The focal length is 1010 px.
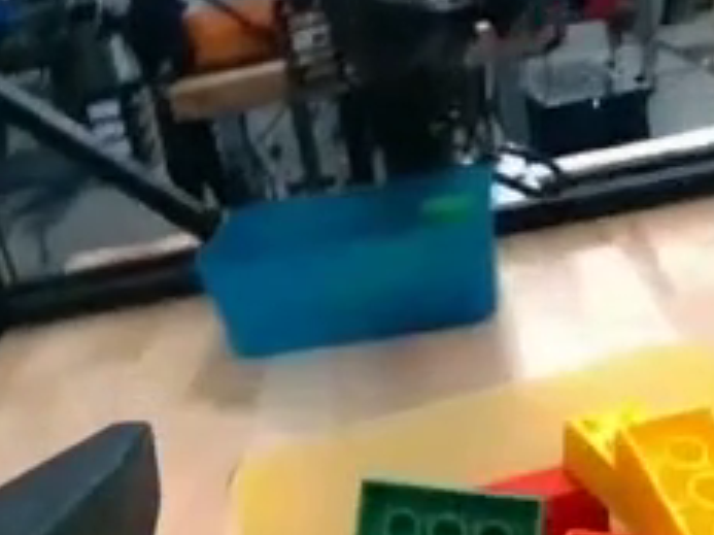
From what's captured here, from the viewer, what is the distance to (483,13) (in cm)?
55.6

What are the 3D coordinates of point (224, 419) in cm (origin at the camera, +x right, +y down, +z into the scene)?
(-7.5, 8.6, 56.5)

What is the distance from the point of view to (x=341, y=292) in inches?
24.68

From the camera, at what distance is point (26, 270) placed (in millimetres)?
871

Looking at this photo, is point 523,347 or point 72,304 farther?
point 72,304

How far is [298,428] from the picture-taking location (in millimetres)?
534

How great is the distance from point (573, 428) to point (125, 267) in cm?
56.8

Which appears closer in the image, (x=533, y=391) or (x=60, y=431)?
(x=533, y=391)

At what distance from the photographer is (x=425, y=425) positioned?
0.384 metres

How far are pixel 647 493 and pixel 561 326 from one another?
269 mm

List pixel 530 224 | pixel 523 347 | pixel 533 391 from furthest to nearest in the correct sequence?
pixel 530 224 → pixel 523 347 → pixel 533 391

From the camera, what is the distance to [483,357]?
1.842 ft

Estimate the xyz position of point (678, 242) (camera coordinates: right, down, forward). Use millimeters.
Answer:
(212, -16, 664)

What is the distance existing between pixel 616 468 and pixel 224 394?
0.318 metres

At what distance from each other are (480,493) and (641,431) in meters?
0.058

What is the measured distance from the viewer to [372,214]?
68.8cm

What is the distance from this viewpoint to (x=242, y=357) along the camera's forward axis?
2.126 feet

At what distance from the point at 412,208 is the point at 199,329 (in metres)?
0.184

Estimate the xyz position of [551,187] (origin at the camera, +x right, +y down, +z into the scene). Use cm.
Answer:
(14.8, -6.0, 76.9)

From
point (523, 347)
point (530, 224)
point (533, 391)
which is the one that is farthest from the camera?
point (530, 224)

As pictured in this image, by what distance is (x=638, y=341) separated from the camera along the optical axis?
0.530 m

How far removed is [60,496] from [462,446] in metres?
0.313
